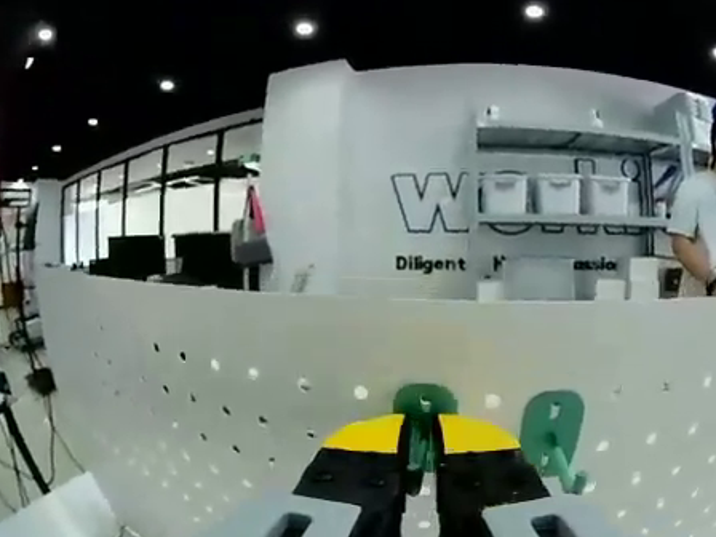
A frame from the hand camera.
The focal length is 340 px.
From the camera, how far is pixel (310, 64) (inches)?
Approximately 98.9 in.
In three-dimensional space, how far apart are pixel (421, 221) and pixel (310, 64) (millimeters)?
1663 mm or so.
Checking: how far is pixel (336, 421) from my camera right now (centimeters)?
13.6 cm.
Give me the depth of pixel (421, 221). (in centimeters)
251.1 cm, roughly.
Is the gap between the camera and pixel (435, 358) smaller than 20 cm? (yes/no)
Yes
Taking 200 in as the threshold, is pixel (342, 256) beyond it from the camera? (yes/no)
No
